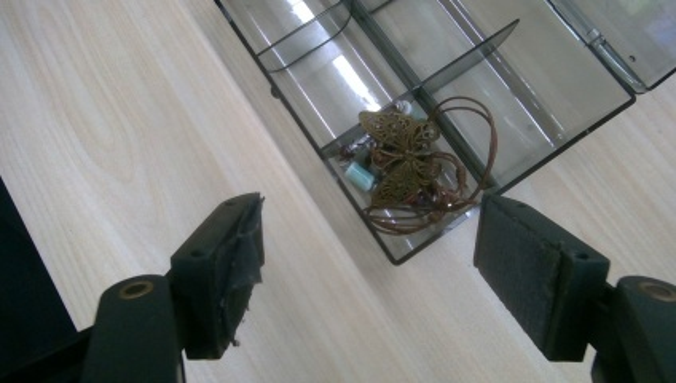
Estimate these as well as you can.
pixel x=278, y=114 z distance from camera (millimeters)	196
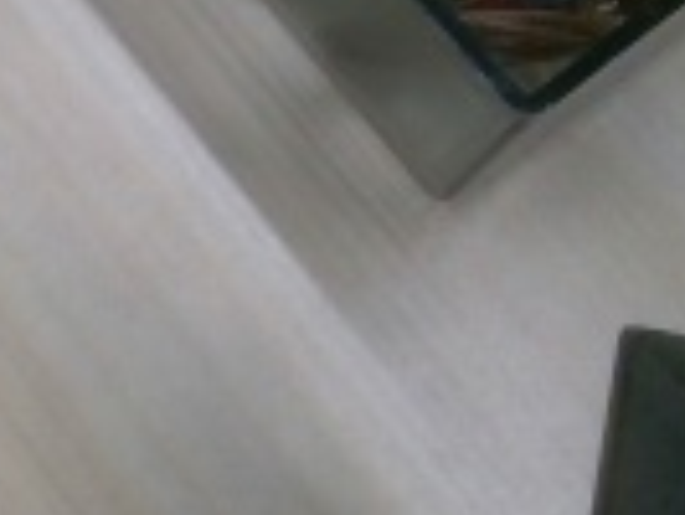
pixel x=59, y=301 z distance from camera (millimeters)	147
